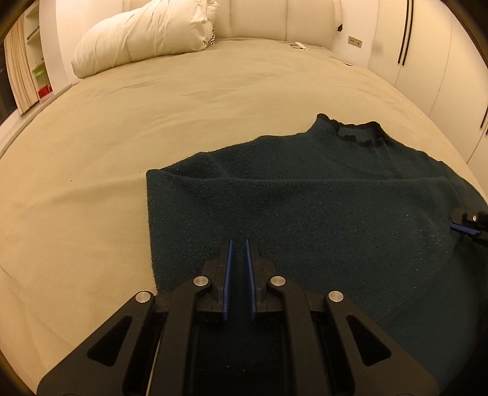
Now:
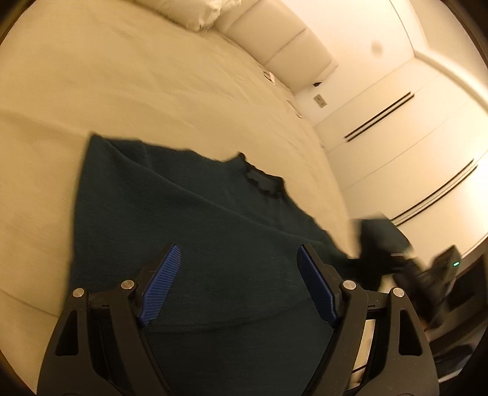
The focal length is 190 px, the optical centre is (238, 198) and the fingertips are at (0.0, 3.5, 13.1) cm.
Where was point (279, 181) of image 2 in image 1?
[374, 126]
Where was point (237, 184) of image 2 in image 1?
[333, 148]
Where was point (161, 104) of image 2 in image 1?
[210, 113]
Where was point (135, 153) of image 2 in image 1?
[202, 167]
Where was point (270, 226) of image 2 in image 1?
[388, 178]
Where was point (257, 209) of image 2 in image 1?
[370, 167]
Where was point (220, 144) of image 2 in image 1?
[294, 118]
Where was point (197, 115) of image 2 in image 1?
[253, 103]
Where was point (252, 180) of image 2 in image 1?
[347, 136]
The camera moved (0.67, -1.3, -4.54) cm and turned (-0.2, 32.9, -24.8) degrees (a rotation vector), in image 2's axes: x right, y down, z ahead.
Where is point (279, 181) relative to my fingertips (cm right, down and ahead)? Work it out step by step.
Same point in image 1: (374, 126)
Lens distortion: too large to triangulate
Depth by eye ≈ 36.0 cm
Right of the camera ≈ 7.8 cm
Down from the camera ≈ -3.4 cm
From the fingertips = (right, down, depth) - fingertips = (7.8, -3.4, 36.0) - (0.0, 3.5, 13.1) = (7.8, -6.9, 22.9) cm
If I closed now, would that point be between the fingertips? no
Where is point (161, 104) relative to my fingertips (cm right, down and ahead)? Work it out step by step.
Same point in image 1: (210, 113)
Lens distortion: too large to triangulate
Depth by eye ≈ 25.6 cm
Right of the camera ≈ -12.2 cm
Down from the camera ≈ -14.9 cm
From the fingertips = (right, down, depth) - fingertips = (-12.2, -14.9, 25.6) - (0.0, 3.5, 13.1) = (-12.2, -18.4, 12.5) cm
If I closed now, would that point be between the fingertips? no
